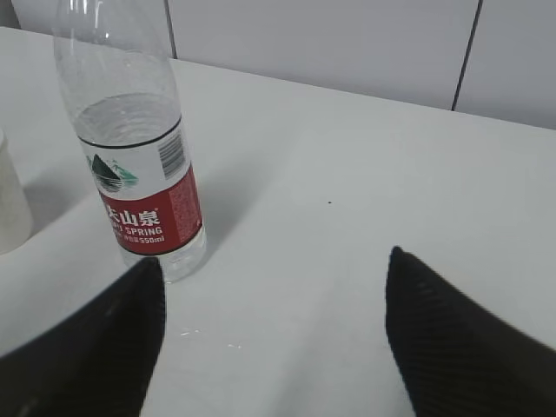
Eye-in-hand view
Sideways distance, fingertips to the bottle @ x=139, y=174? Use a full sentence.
Seen from the wrist camera, the bottle @ x=139, y=174 is offset from the fingertips by 7.7 cm left.
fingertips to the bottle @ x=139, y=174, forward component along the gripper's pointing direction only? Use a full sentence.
The gripper's remaining advance to be level with the bottle @ x=139, y=174 is 13.4 cm.
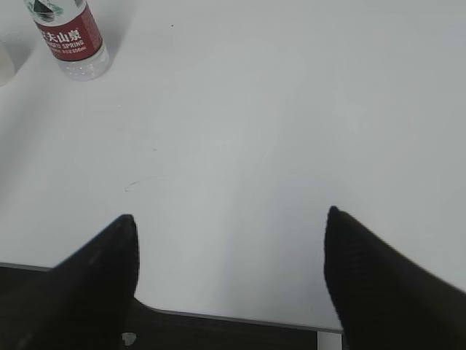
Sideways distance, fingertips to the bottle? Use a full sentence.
Seen from the wrist camera, the bottle is offset from the fingertips by 17.6 cm left.
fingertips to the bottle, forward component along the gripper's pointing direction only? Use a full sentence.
The gripper's remaining advance to be level with the bottle is 33.1 cm.
